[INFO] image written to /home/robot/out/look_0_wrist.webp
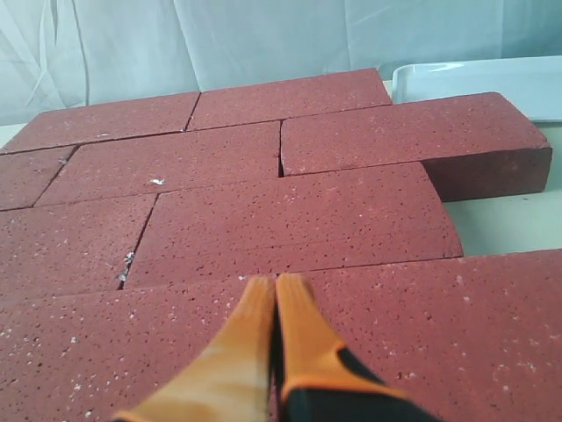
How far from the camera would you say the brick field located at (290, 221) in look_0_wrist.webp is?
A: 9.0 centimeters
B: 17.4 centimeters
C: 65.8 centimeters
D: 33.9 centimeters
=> D
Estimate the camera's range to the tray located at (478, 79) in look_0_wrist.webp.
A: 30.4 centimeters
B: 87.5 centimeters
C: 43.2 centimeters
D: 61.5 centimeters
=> D
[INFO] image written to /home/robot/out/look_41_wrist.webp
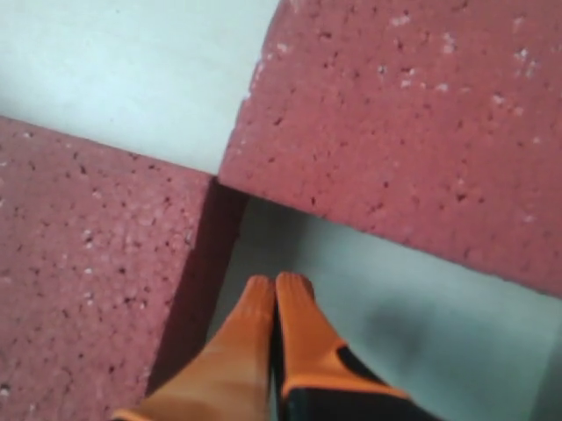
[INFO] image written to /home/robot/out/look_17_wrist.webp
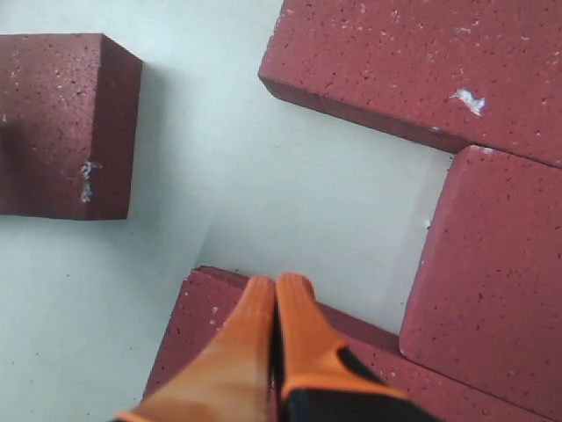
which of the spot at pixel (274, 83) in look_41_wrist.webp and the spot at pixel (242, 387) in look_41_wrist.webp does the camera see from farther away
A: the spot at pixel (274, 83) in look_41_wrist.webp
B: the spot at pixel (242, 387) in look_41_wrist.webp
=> A
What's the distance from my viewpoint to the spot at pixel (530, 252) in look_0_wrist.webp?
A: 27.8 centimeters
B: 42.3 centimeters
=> A
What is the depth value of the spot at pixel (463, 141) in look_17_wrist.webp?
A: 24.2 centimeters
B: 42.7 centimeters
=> A
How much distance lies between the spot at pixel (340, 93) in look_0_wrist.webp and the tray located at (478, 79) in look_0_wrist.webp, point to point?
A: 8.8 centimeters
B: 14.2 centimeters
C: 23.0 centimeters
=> C
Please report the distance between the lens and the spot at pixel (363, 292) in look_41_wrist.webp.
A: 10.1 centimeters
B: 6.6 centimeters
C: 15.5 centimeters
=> C
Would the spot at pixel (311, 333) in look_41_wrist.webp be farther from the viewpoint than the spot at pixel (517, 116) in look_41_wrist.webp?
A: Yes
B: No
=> B
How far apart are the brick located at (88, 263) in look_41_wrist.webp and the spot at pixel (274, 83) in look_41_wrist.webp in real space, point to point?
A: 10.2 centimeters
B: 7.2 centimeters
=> B
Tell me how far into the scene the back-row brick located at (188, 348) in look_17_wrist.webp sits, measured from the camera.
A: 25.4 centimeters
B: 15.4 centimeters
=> A
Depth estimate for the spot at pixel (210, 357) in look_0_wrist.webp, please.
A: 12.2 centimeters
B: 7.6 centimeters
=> B
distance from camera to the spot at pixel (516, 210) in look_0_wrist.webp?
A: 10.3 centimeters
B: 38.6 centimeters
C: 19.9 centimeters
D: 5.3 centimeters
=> B
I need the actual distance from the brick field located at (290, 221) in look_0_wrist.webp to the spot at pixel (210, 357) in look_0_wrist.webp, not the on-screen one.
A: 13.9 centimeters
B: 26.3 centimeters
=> B
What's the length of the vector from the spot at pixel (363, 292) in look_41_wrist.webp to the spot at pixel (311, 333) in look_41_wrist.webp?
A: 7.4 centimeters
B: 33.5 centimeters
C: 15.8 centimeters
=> A
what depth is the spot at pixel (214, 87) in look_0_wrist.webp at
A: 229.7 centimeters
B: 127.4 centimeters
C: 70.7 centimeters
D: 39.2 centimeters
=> C
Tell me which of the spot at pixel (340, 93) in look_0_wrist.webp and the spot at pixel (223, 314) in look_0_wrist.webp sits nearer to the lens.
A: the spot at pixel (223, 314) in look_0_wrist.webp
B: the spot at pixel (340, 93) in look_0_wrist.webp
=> A
